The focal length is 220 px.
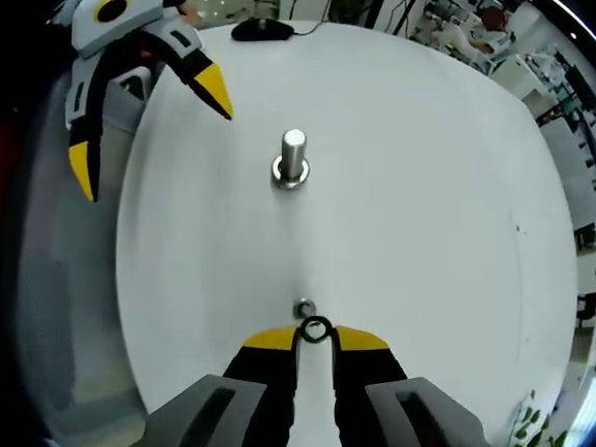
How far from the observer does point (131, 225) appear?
193mm

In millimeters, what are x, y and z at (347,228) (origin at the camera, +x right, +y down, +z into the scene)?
(48, 5, 210)

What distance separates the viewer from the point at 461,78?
32.7 cm

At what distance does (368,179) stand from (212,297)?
0.198 m

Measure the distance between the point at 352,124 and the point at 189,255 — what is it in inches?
9.21

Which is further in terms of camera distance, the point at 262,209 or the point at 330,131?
the point at 330,131

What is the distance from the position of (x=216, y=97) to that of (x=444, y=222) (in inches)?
10.56

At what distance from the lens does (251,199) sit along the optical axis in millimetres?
209

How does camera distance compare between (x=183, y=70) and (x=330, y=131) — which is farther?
(x=330, y=131)

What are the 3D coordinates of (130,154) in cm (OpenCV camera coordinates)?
(-21.9, -9.3, 21.4)

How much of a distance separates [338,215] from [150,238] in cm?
19.7

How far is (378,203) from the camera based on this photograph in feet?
0.718

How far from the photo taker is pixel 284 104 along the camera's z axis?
9.57 inches

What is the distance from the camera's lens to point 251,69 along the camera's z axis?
25.9 cm

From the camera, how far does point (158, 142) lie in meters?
0.220

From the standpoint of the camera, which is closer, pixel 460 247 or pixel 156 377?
pixel 156 377

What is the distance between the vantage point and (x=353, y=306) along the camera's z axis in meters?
0.191

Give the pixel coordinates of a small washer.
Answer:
(306, 332)
